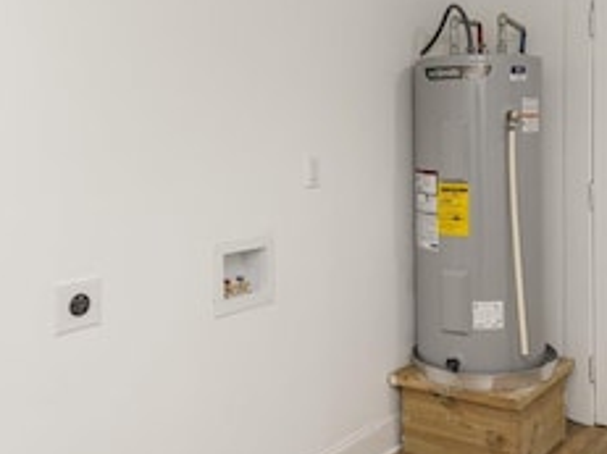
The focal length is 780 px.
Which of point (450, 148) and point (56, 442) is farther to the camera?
point (450, 148)

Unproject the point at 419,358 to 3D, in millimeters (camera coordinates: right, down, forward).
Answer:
(507, 550, 3358)

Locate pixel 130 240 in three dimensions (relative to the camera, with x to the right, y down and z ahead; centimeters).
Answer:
(-47, 3, 225)

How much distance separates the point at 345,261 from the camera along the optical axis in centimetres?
304

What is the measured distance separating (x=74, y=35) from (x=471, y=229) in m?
1.69

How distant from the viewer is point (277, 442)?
2.81 m

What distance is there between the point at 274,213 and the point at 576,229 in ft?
4.87

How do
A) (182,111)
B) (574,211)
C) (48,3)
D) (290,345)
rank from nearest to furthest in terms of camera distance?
(48,3), (182,111), (290,345), (574,211)

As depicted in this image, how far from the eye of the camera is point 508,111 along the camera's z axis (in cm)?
301

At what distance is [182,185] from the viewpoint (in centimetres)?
239

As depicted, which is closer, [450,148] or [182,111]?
[182,111]

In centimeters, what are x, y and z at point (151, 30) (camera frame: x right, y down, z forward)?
(-43, -57, 225)

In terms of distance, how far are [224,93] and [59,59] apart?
585mm

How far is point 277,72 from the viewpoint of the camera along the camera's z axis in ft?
8.77

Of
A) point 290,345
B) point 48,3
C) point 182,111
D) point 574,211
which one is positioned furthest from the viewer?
point 574,211

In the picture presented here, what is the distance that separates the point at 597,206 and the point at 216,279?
5.81 ft

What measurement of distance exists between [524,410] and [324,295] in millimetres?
904

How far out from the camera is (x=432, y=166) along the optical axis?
314 centimetres

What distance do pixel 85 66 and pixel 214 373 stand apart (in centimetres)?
103

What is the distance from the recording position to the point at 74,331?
7.05 feet

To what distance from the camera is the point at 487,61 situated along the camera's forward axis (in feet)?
9.69

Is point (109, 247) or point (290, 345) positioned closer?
point (109, 247)

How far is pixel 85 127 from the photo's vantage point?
6.95 feet
